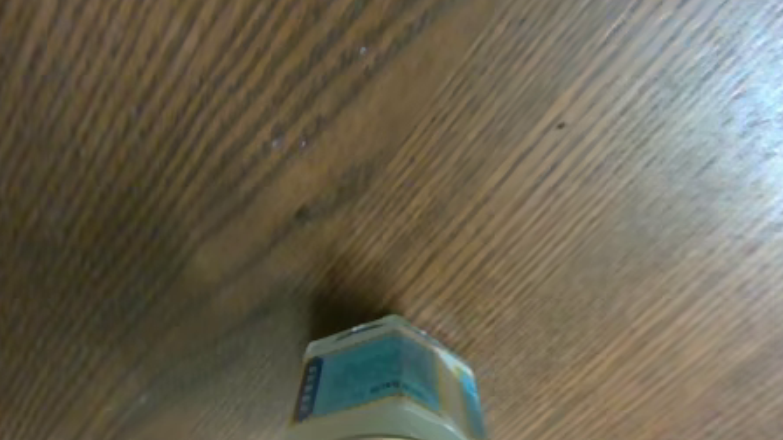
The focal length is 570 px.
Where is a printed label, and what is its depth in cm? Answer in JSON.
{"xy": [380, 371], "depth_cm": 11.1}
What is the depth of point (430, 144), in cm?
11.4
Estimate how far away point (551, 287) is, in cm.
12.7
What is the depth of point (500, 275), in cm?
12.6
